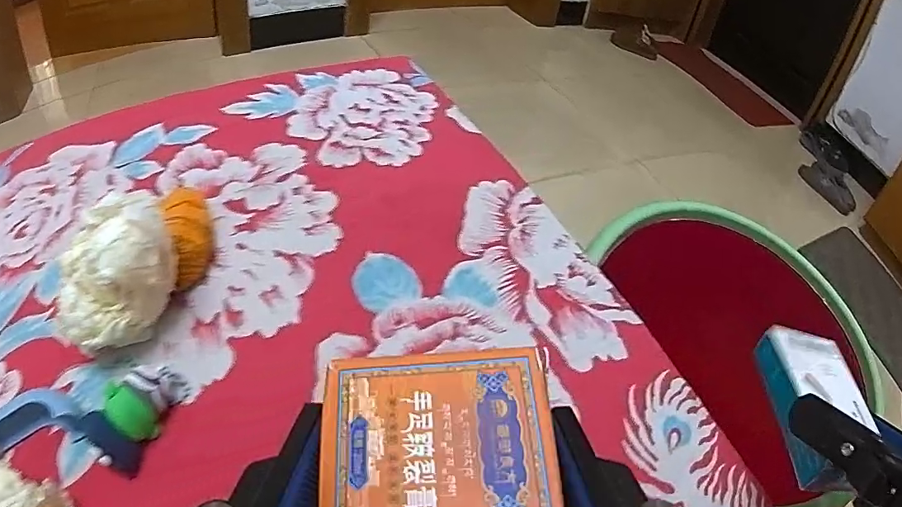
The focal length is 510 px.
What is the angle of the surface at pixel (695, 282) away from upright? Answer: approx. 2 deg
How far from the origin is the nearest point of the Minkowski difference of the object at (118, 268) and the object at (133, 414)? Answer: approx. 1.6 centimetres
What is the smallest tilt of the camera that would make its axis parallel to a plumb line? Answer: approx. 45 deg
